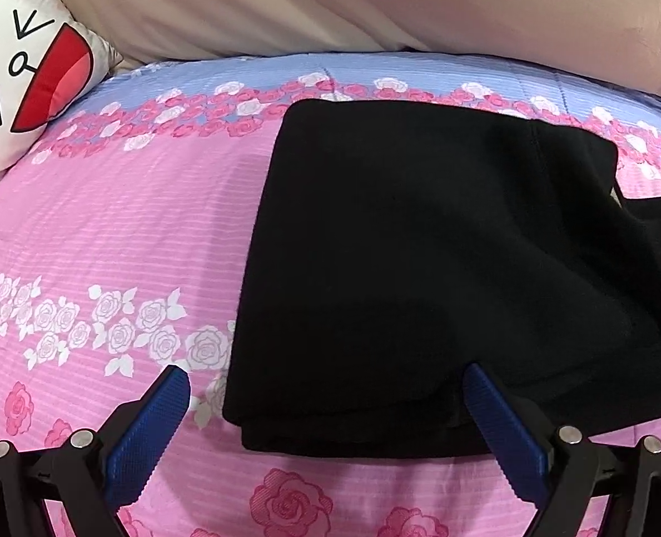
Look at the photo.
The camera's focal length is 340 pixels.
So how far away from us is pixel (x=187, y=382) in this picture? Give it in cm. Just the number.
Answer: 10.8
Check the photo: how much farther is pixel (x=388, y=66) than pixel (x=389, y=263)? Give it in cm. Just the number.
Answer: 22.9
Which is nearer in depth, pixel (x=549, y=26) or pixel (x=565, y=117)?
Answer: pixel (x=549, y=26)
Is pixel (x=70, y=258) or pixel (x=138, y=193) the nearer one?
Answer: pixel (x=70, y=258)
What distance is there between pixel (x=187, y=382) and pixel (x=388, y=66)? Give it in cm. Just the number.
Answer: 40.7
